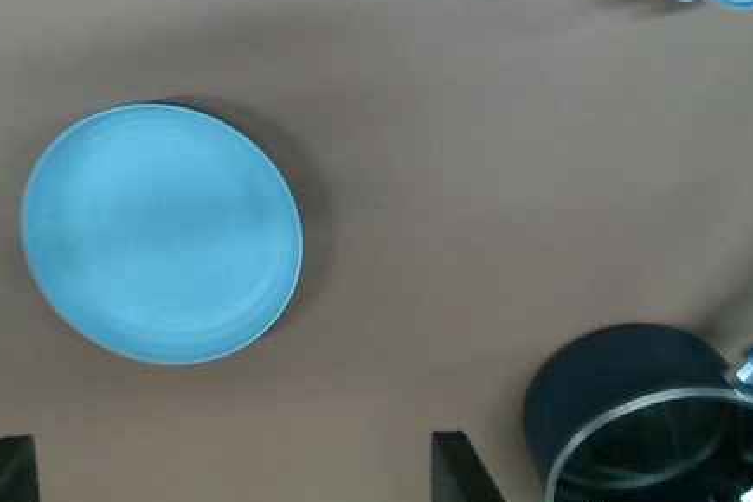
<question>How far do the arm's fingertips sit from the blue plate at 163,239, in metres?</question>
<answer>0.345</answer>
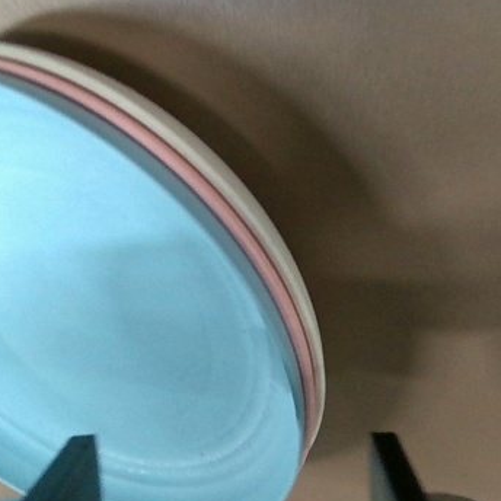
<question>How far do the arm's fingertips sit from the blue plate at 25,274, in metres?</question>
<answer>0.106</answer>
